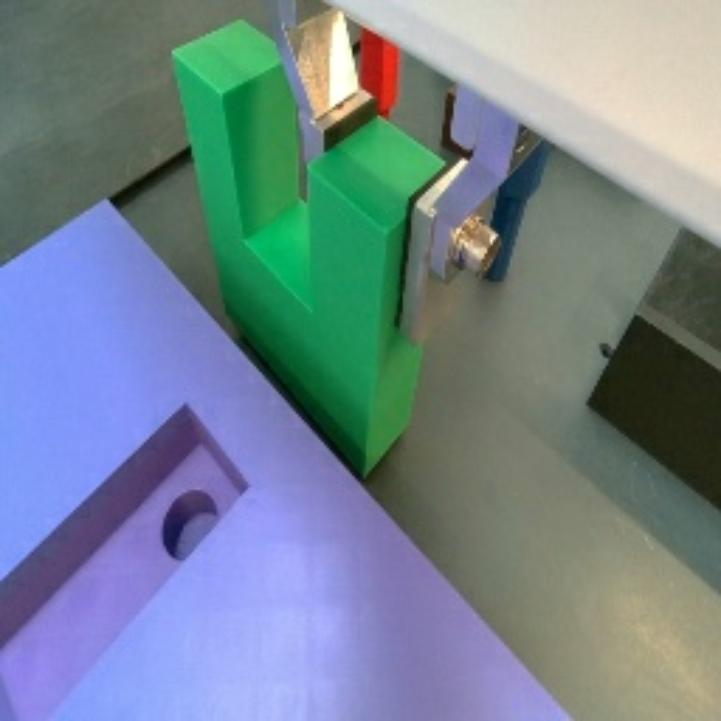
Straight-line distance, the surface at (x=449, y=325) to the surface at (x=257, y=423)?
12.7 cm.
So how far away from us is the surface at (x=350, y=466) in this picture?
19.8 cm.
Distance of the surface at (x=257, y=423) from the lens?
14.4 cm.
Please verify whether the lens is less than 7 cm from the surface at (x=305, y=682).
No.
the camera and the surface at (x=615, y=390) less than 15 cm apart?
No.
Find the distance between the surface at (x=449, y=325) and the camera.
23.6 cm.
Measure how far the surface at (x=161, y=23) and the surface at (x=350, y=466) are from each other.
25.9 cm.
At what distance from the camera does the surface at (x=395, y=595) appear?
11.9 cm.
